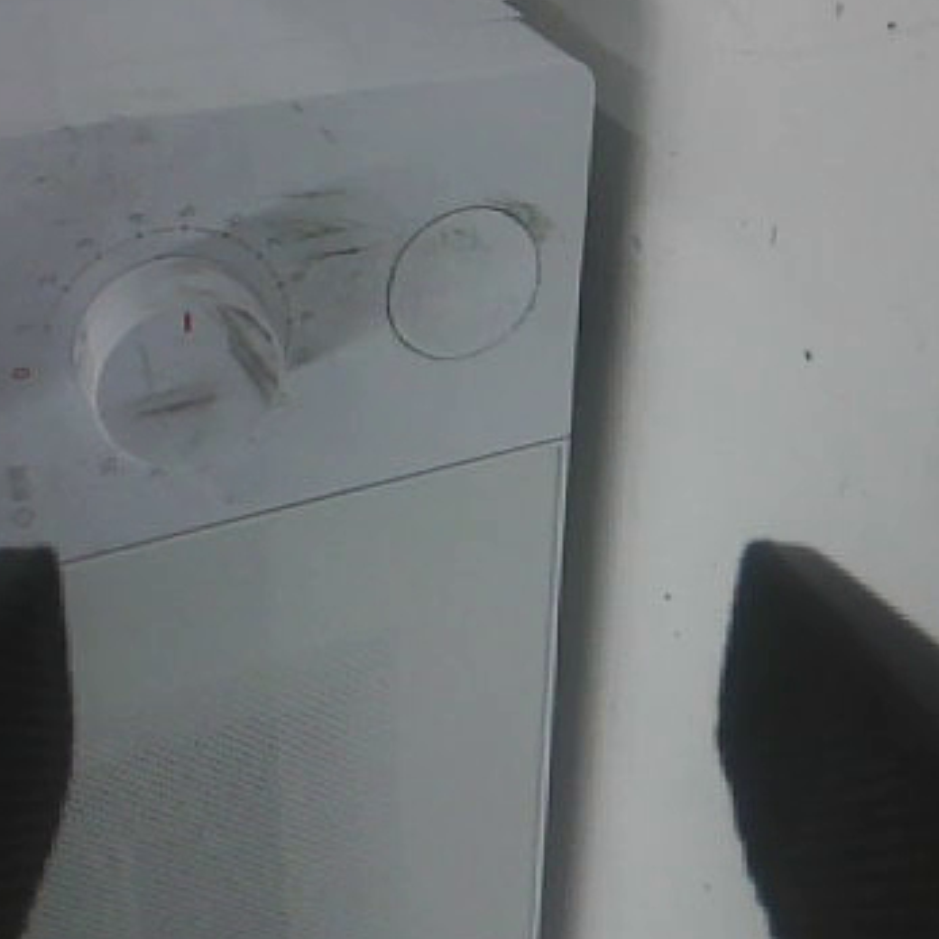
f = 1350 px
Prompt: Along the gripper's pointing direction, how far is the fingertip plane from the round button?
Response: 16.5 centimeters

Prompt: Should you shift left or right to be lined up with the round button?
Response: right

